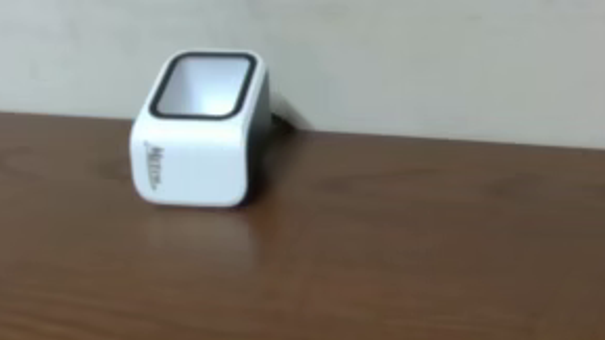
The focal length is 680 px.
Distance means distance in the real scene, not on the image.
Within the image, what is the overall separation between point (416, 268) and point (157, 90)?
0.249m

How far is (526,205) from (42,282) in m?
0.342

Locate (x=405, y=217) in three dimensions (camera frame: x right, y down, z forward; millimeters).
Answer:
(76, 35, 491)

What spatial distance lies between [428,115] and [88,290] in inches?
12.75

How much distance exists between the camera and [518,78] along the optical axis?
0.568m

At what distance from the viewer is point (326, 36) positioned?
23.58 inches

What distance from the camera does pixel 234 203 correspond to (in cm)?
51.8

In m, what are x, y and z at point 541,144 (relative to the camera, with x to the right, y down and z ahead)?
(0.213, -0.022, 0.587)

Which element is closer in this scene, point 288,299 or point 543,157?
point 288,299

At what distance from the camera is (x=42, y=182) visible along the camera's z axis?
0.581 meters

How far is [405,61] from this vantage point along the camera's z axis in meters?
0.589

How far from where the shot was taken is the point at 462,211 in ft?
1.624

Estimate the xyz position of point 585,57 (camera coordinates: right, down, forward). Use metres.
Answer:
(0.234, -0.093, 0.545)

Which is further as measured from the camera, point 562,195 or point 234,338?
point 562,195

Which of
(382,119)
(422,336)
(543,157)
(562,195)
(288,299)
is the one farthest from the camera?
(382,119)

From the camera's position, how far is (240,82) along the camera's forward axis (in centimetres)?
53.9

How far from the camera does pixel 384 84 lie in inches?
23.72

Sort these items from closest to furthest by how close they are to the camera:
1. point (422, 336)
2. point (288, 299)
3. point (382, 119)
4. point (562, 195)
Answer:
point (422, 336) < point (288, 299) < point (562, 195) < point (382, 119)

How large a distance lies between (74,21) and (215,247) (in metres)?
0.305

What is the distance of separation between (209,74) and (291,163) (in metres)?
0.102

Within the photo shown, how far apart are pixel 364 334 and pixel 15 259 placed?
249mm

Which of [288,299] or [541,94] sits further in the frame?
[541,94]

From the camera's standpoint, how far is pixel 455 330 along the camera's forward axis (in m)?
0.375
